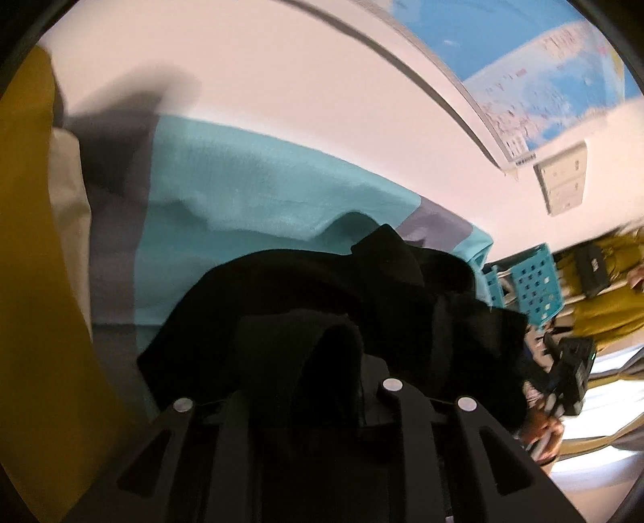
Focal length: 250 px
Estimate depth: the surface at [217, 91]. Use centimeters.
Maybe 11.1 centimeters.
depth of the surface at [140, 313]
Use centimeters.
Roughly 11.8 centimeters from the viewpoint.
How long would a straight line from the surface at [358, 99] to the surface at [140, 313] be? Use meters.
I'd say 0.195 meters.
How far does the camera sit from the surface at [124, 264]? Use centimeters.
It's about 11.6 centimeters away.
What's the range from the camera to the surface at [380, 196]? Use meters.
It's roughly 0.236 meters from the lens.
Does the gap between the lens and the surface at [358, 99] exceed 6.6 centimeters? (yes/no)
Yes.
